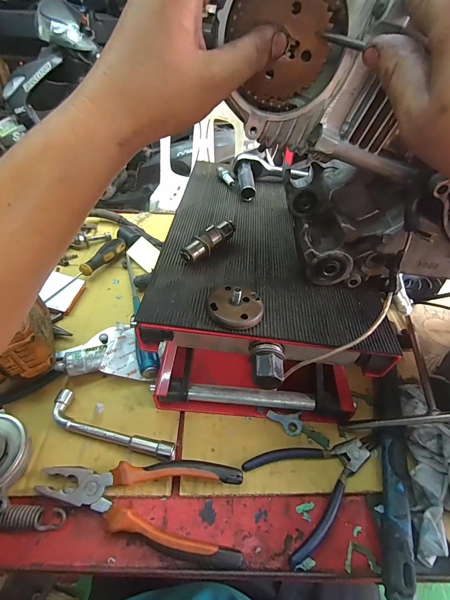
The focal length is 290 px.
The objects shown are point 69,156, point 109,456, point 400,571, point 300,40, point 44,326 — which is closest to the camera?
point 69,156

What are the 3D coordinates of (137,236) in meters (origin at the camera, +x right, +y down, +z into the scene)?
(-0.162, -0.118, 0.542)

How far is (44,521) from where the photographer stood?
283 millimetres

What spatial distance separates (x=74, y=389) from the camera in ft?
1.20

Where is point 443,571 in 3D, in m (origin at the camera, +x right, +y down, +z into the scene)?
(0.197, 0.245, 0.263)

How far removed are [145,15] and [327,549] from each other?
0.43 metres

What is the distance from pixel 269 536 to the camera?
0.28m

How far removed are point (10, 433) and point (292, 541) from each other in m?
0.29

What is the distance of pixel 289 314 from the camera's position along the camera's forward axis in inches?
10.38

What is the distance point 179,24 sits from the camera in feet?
0.52

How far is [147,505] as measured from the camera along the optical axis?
0.29m

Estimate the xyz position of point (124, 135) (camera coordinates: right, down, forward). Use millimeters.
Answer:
(-61, -100, 178)

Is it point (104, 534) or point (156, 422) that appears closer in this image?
point (104, 534)

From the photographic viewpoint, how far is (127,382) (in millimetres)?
377

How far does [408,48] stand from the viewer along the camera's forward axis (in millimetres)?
151

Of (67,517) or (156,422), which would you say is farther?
(156,422)

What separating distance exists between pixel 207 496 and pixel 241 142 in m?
1.38

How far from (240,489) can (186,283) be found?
0.715 ft

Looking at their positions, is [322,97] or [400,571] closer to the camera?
[322,97]

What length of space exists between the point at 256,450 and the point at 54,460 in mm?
216

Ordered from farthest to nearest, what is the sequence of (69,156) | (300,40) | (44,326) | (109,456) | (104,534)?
(44,326) > (109,456) > (104,534) > (300,40) > (69,156)

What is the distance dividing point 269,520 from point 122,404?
0.20 metres

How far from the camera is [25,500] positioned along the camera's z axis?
286mm
